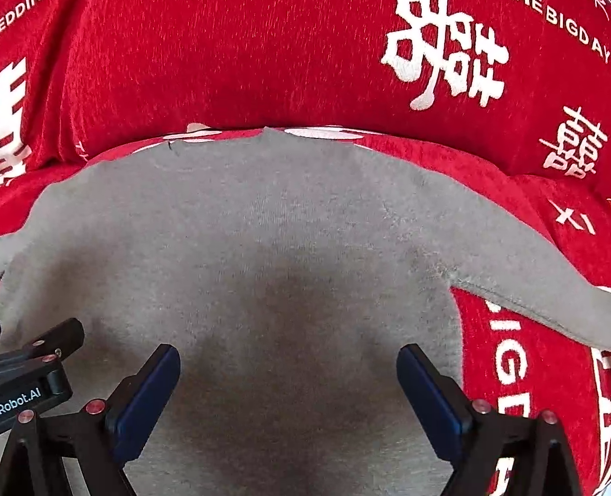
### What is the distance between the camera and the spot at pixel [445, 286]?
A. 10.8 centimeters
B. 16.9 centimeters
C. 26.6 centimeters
B

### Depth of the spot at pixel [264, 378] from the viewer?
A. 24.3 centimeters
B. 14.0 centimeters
B

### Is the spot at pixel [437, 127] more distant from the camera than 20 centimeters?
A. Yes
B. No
A

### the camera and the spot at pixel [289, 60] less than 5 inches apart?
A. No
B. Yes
A

